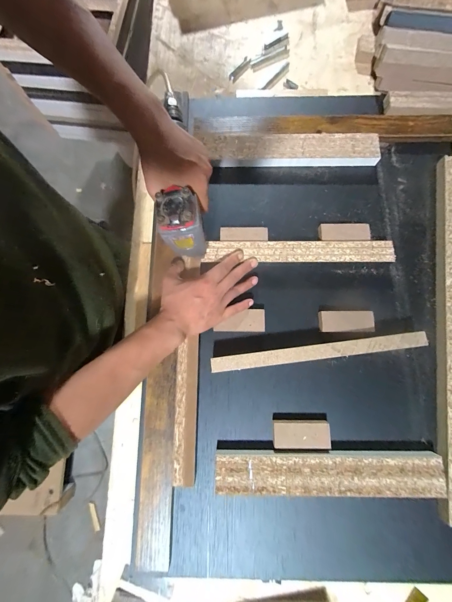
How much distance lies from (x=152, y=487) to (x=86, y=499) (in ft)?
3.59

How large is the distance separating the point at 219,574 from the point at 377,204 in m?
0.62

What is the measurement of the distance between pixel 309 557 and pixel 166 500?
8.45 inches

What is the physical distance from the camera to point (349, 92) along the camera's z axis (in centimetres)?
53.0

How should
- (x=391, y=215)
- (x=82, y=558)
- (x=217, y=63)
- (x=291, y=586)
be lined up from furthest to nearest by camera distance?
1. (x=82, y=558)
2. (x=217, y=63)
3. (x=391, y=215)
4. (x=291, y=586)

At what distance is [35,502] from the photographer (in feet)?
3.48

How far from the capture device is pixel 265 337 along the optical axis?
0.42m

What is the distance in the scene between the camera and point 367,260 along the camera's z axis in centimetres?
41.8

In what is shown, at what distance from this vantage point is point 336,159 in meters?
0.46

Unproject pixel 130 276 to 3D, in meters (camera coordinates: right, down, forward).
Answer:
(-0.167, -0.044, 0.455)

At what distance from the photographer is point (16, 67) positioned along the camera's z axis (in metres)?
0.75

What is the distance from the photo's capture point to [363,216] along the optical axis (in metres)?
0.45

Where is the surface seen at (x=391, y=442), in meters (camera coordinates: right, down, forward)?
(0.244, 0.209, 0.382)

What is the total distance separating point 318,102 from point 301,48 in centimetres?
15.0

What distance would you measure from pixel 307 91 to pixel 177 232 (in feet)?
1.55

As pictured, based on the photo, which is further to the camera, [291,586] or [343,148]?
[343,148]

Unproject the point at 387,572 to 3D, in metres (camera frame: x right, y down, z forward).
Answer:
(0.221, 0.371, 0.353)

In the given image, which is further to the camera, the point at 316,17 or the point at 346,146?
the point at 316,17

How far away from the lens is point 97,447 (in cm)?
120.2

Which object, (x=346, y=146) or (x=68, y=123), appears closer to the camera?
(x=346, y=146)

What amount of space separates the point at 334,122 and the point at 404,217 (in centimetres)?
21.5

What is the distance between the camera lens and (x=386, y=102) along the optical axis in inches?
19.14

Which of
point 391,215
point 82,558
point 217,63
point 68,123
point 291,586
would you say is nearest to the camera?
point 291,586
